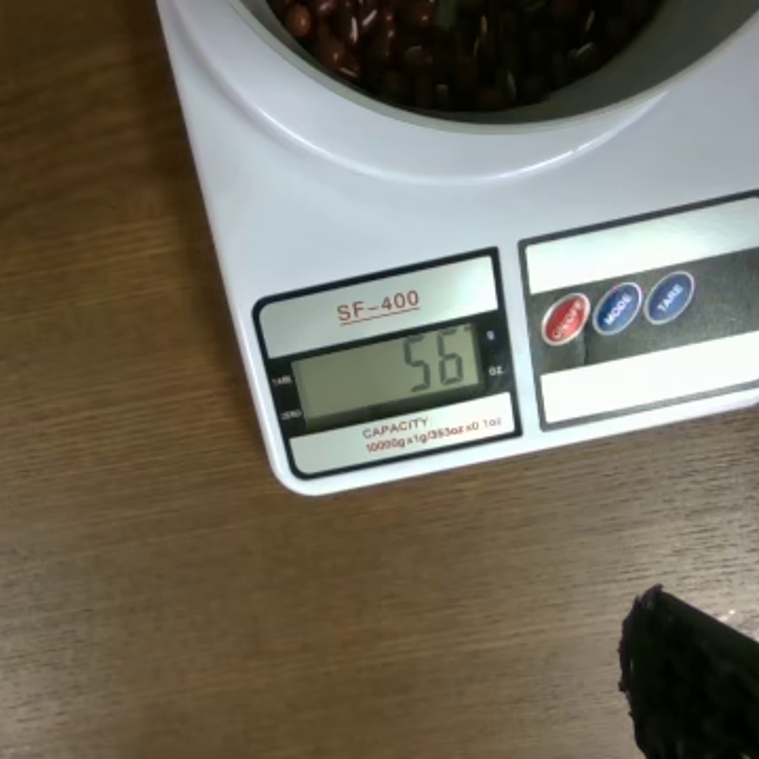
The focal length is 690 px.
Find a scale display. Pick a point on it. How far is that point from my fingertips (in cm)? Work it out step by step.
Where the fingertips would meet: at (309, 623), depth ≈ 9.5 cm
Scale display: at (414, 367), depth ≈ 19.4 cm
Ahead = object depth − fingertip depth = 19.4 − 9.5 = 9.9 cm
Right of the fingertips ≈ 2.9 cm
Down from the fingertips ≈ -3.7 cm
Total distance = √(ahead² + right² + down²) = √(9.9² + 2.9² + (-3.7)²) = 11.0 cm
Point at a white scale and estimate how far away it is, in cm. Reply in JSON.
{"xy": [509, 283], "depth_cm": 18.6}
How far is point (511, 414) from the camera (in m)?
0.198
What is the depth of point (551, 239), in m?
0.183
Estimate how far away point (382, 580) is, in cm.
22.6
